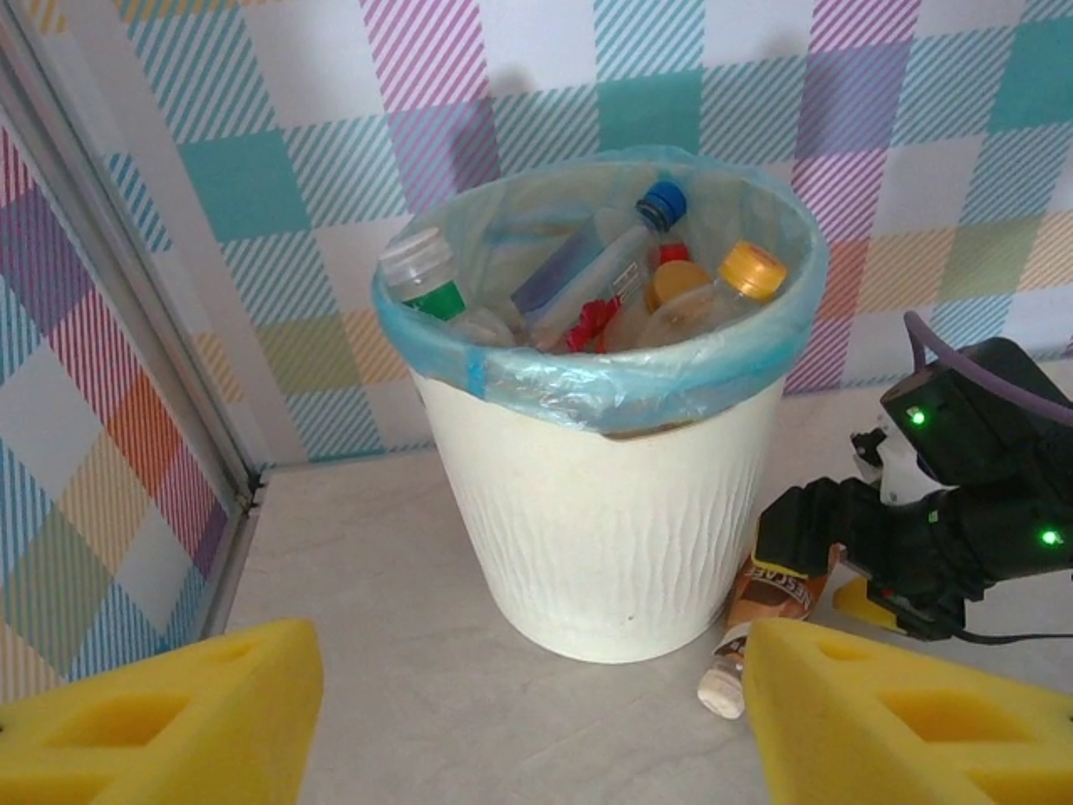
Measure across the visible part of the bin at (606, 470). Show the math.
True size ~ 23.2 cm
Edge pixels: (447, 471), (810, 323)
Size in the image = sqrt((810 - 447)**2 + (471 - 323)**2) = 392 px
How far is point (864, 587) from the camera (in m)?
0.464
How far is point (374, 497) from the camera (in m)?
0.674
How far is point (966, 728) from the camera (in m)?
0.069
